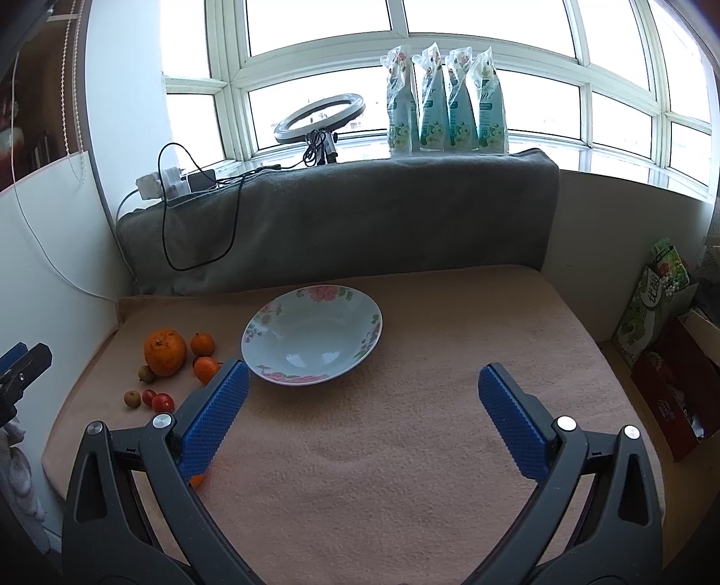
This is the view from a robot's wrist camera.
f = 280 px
Nearer to camera: the spot at (349, 423), or the spot at (447, 362)?
[1] the spot at (349, 423)
[2] the spot at (447, 362)
Answer: [1]
From the camera, how far is the spot at (260, 144)?
[1] 78.8 inches
[2] 41.5 inches
[3] 11.5 inches
[4] 21.9 inches
Answer: [2]
Is it the spot at (416, 413) or the spot at (247, 353) that's farther from the camera?
[1] the spot at (247, 353)
[2] the spot at (416, 413)
Answer: [1]
Camera-to-spot at (444, 97) range?
[1] 10.4 inches
[2] 16.8 inches
Answer: [2]
How far away from the viewer does the spot at (169, 364) sit?
[1] 2.9 inches
[2] 12.1 inches
[3] 1.4 inches
[4] 5.9 inches
Answer: [2]
dist the spot at (349, 423) to the spot at (416, 413)?
[1] 2.6 inches
[2] 1.3 inches
[3] 0.6 inches
Answer: [1]
Length of the straight line joining the spot at (447, 362) and the spot at (260, 144)?
[1] 46.1 inches
[2] 26.9 inches
Answer: [1]
